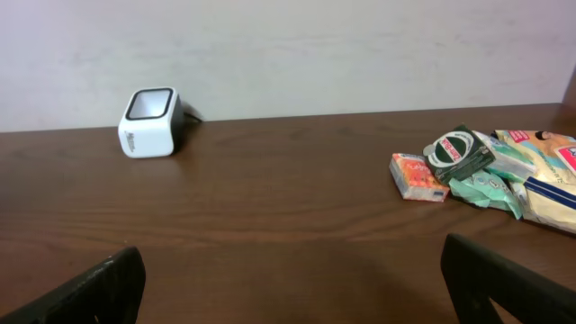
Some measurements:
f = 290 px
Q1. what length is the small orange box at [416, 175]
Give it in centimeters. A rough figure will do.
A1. I'd say 8 cm.

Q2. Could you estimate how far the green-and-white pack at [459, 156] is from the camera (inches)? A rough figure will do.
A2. Maybe 13 in.

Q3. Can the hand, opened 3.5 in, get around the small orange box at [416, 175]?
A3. yes

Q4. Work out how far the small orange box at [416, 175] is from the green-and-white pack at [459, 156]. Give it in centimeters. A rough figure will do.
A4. It's about 5 cm.

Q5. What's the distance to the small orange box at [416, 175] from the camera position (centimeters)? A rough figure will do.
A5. It's roughly 36 cm from the lens.

